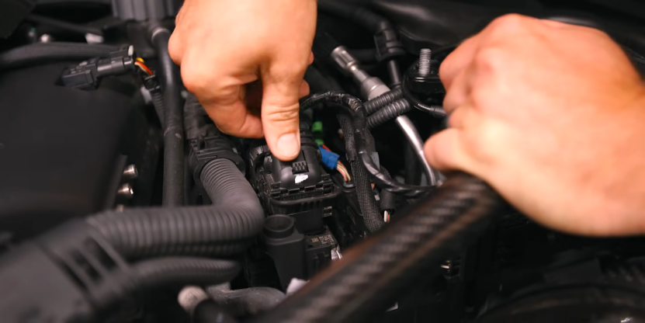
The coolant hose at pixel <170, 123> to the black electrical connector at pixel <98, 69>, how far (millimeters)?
About 80 mm
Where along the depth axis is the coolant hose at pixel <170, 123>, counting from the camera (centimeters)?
About 56.5 cm
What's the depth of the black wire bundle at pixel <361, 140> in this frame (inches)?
About 20.4 in
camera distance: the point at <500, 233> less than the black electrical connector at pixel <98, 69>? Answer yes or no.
Yes
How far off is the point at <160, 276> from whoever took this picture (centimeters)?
About 36.3 cm
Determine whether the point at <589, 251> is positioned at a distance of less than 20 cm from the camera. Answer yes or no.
No
